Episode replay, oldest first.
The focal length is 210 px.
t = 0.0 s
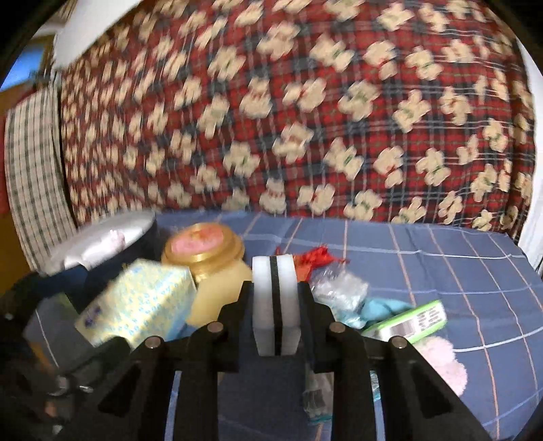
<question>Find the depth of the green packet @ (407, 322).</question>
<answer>about 0.123 m</answer>
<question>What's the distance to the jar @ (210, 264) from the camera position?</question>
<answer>about 0.234 m</answer>
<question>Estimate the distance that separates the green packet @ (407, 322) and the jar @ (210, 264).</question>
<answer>about 0.209 m</answer>
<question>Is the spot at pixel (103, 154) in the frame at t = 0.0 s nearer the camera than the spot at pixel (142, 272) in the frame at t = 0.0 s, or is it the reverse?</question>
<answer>the spot at pixel (142, 272) in the frame at t = 0.0 s</answer>
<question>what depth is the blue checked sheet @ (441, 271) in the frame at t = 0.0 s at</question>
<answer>about 0.230 m</answer>
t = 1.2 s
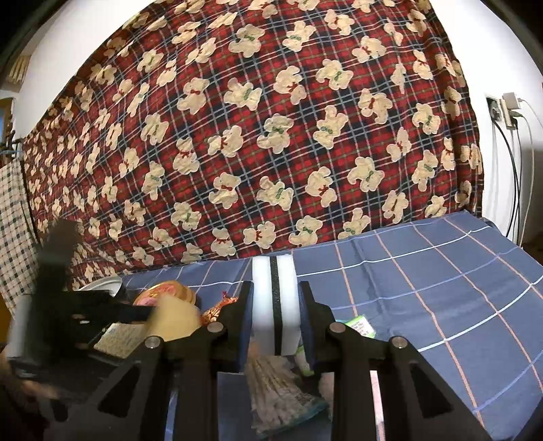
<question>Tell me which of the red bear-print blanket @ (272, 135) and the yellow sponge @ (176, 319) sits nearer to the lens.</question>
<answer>the yellow sponge</answer>
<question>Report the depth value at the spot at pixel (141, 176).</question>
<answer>about 0.388 m</answer>
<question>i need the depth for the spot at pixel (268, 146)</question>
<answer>about 0.365 m</answer>
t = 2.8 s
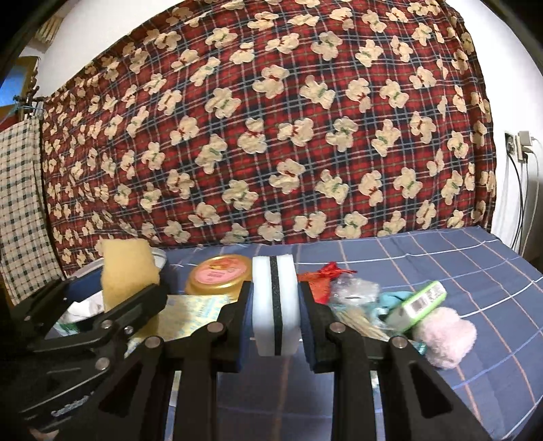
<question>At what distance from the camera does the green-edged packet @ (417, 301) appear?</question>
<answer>about 0.166 m</answer>
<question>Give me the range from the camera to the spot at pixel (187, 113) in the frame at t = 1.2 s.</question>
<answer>about 0.334 m</answer>
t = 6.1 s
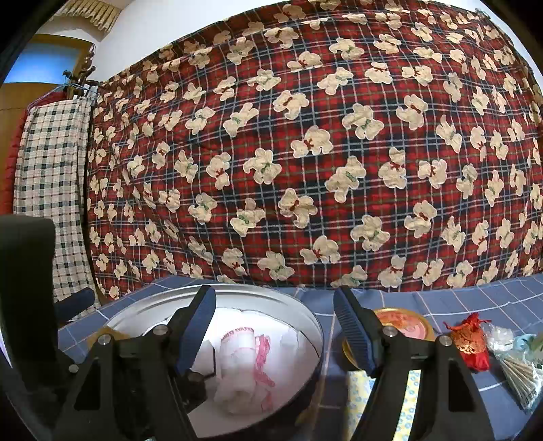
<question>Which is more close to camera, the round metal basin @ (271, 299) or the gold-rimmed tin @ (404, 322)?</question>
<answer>the gold-rimmed tin</answer>
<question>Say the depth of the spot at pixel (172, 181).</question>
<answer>about 0.454 m</answer>
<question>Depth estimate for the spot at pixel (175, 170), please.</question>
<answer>about 0.446 m</answer>
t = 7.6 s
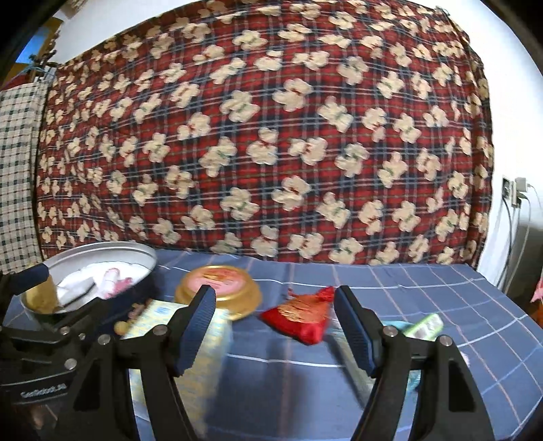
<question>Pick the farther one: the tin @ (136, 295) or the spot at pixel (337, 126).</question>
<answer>the spot at pixel (337, 126)</answer>
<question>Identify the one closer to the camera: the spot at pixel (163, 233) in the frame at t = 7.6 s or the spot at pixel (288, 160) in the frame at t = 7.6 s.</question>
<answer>the spot at pixel (288, 160) in the frame at t = 7.6 s</answer>
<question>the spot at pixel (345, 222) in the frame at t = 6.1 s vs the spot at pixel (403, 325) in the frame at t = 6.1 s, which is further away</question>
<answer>the spot at pixel (345, 222) in the frame at t = 6.1 s</answer>
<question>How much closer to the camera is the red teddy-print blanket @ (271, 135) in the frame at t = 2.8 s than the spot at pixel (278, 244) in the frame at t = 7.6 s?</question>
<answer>0.077 m</answer>
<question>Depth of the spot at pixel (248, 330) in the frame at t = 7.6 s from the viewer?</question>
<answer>about 0.243 m</answer>
